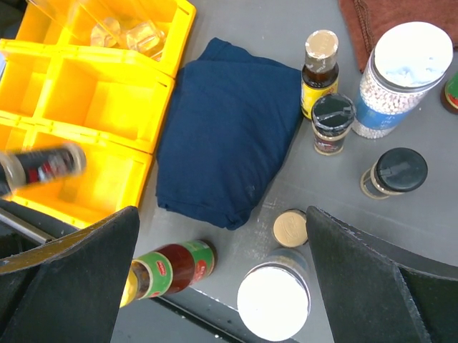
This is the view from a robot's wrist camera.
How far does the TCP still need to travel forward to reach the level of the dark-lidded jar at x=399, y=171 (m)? around 0.08 m
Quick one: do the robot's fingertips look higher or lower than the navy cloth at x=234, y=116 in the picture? lower
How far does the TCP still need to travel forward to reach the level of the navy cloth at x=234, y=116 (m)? around 0.22 m
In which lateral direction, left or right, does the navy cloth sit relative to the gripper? right
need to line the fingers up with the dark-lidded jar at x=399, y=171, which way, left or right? right
